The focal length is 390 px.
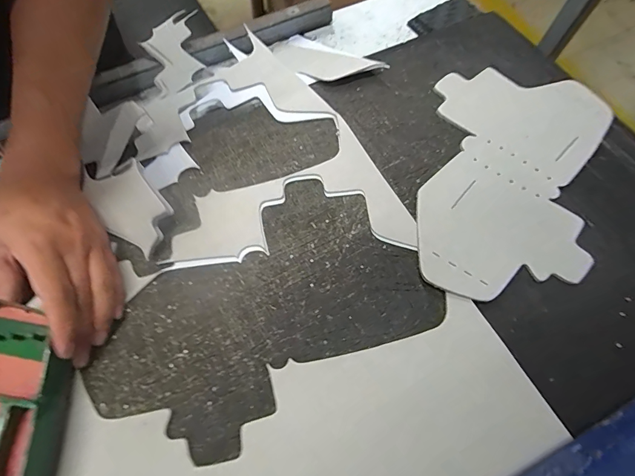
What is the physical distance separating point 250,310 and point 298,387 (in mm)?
72

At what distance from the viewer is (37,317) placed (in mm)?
287

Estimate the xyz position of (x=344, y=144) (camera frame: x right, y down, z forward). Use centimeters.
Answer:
(2.7, -9.4, 39.1)

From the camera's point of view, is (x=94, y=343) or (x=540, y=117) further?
(x=540, y=117)

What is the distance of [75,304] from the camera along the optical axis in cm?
27.6

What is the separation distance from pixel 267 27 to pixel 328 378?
0.416 meters

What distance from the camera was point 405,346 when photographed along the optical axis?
30.8 cm

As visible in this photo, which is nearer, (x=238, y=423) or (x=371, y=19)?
(x=238, y=423)

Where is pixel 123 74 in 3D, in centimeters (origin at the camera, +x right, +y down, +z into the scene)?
(-22.8, -19.3, 44.1)

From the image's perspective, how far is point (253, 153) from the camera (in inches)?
15.18

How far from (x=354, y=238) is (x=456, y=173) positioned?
123 millimetres

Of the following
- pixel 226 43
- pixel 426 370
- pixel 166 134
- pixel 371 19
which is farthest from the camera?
pixel 371 19

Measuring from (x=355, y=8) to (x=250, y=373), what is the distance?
0.495m

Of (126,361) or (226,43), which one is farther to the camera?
(226,43)

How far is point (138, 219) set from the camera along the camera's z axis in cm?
32.5

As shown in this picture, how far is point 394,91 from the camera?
1.404 feet

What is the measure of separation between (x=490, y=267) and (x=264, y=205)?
0.665ft

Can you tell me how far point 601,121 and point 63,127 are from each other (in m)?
0.516

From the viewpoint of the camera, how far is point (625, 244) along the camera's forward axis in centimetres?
35.5

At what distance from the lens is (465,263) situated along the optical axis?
0.330 metres

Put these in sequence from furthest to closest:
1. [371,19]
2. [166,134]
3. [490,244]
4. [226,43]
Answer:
[371,19]
[226,43]
[166,134]
[490,244]

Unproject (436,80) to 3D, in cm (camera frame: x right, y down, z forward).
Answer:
(13.0, -17.3, 43.2)

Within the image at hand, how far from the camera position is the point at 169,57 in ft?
1.435
